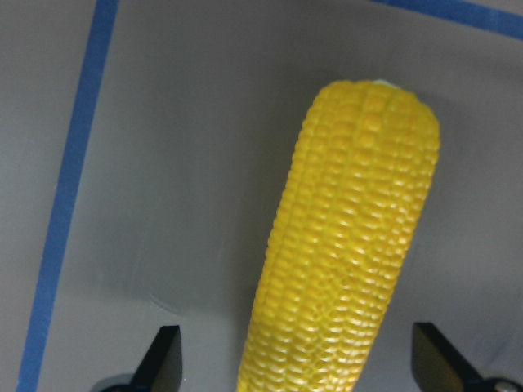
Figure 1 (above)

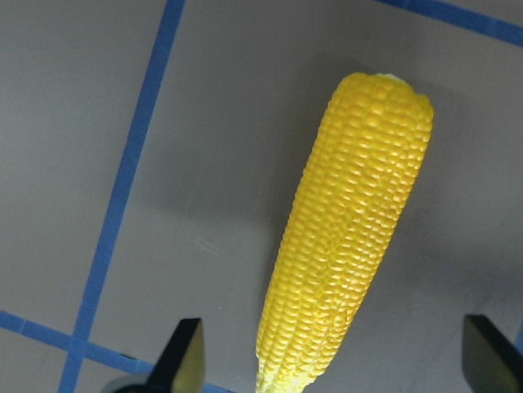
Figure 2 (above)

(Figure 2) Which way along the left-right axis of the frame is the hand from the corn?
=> Left.
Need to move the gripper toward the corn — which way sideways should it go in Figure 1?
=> Right.
